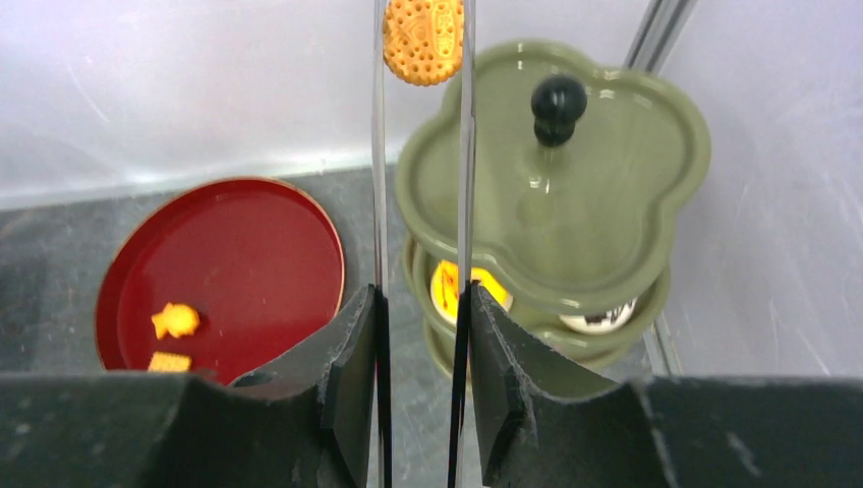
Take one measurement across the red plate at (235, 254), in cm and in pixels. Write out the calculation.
True size ≈ 30.0 cm
Edge pixels: (98, 347), (330, 221)
Apparent size = √((330 - 98)² + (347 - 221)²) = 264 px
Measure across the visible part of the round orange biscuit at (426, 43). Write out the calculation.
True size ≈ 2.3 cm
Edge pixels: (385, 43), (461, 43)
Apparent size = 461 - 385 = 76 px
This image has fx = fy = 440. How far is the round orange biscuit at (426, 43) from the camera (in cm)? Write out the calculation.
Distance from the camera = focal length × true size / apparent size = 440 × 2.3 / 76 = 13.3 cm
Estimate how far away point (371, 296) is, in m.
0.132
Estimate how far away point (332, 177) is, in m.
0.601
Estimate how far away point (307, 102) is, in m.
0.527
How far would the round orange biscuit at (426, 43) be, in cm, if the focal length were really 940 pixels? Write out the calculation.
Distance from the camera = focal length × true size / apparent size = 940 × 2.3 / 76 = 28.4 cm
